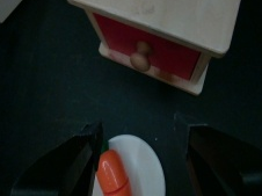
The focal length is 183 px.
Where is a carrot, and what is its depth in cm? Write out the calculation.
Pixel: (127, 188)
Edges: (103, 193), (129, 184)
Size in pixels = √((129 − 103)² + (193 − 184)²) = 28 px
Real size ≈ 3.1 cm
Distance from the camera = focal length × real size / size in pixels = 183 × 3.1 / 28 = 20.3 cm
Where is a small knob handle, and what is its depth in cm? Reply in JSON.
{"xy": [139, 60], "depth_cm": 20.1}
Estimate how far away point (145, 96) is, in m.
0.259
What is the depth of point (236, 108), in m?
0.233
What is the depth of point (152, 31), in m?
0.160
